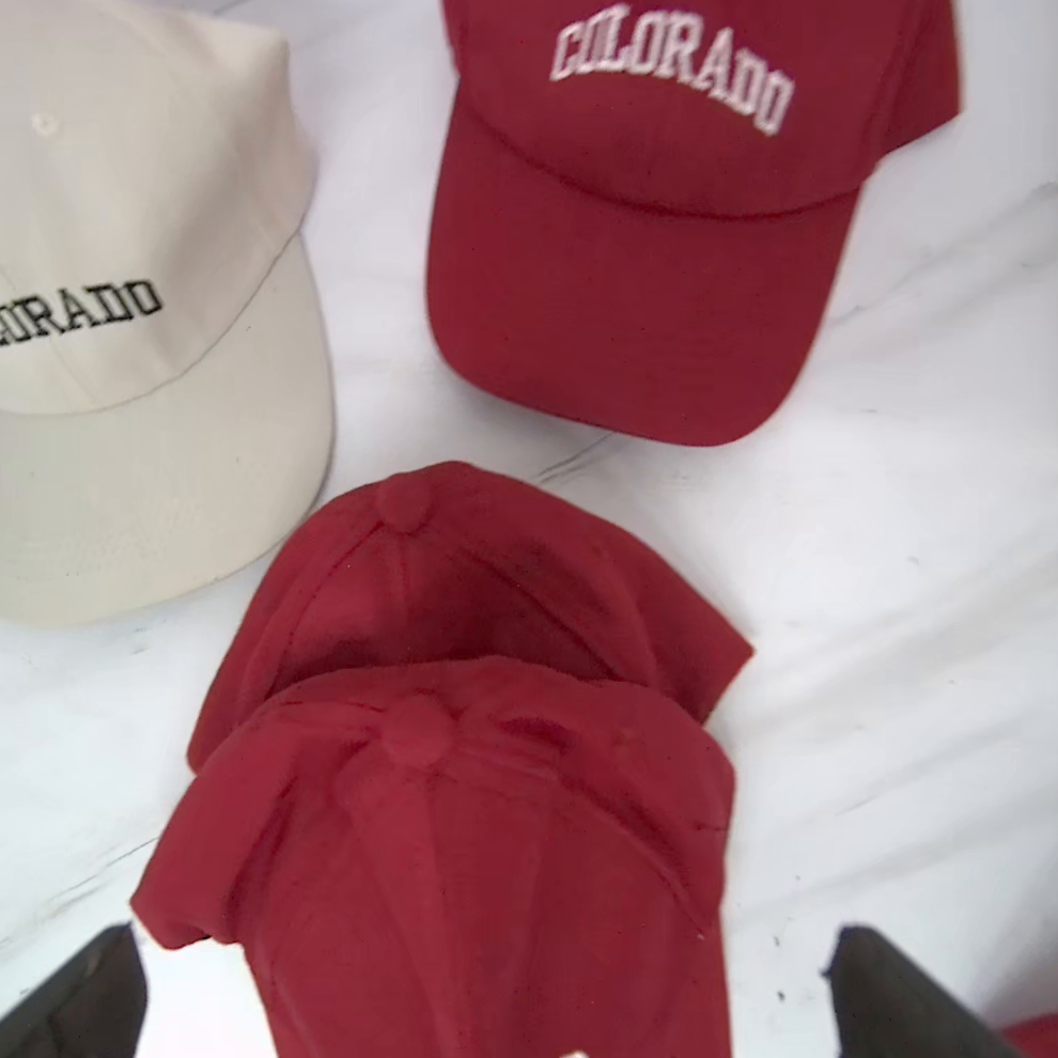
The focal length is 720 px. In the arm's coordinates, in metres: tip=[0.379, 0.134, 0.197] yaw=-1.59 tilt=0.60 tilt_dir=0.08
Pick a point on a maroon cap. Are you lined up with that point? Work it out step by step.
Maroon cap: at (448, 836)
Spot straight below the gripper: (510, 844)
Gap right in the picture ≈ -0.014 m
Gap up in the picture ≈ 0.003 m
Picture right, in the arm's axes = (cos(yaw), sin(yaw)) = (cos(-1.59), sin(-1.59)) = (-0.019, -1.000)
Picture up, in the arm's axes = (-sin(yaw), cos(yaw)) = (1.000, -0.019)
Move = gap right · picture right + gap up · picture up = -0.014 · (-0.019, -1.000) + 0.003 · (1.000, -0.019) = (0.003, 0.014) m
Target = tip + move = (0.379, 0.134) + (0.003, 0.014) = (0.382, 0.148) m
Distance to move = √(0.003² + 0.014²) = 0.014 m
Lined up (within 0.02 m)? 0.014 < 0.02, so yes
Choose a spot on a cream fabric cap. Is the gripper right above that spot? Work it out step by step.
Cream fabric cap: at (56, 162)
Spot straight below the gripper: (510, 844)
Gap right in the picture ≈ -0.140 m
Gap up in the picture ≈ 0.179 m
Picture right, in the arm's axes = (cos(yaw), sin(yaw)) = (cos(-1.59), sin(-1.59)) = (-0.019, -1.000)
Picture up, in the arm's axes = (-sin(yaw), cos(yaw)) = (1.000, -0.019)
Move = gap right · picture right + gap up · picture up = -0.140 · (-0.019, -1.000) + 0.179 · (1.000, -0.019) = (0.182, 0.137) m
Target = tip + move = (0.379, 0.134) + (0.182, 0.137) = (0.561, 0.271) m
Distance to move = √(0.182² + 0.137²) = 0.228 m
Lined up (within 0.02 m)? 0.228 ≥ 0.02, so no
